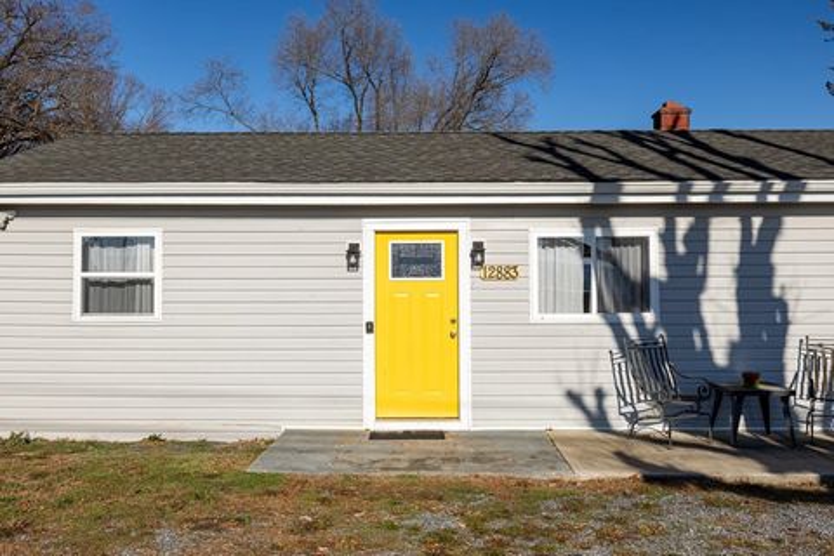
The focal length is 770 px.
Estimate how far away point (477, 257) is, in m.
8.070
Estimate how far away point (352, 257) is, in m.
8.086
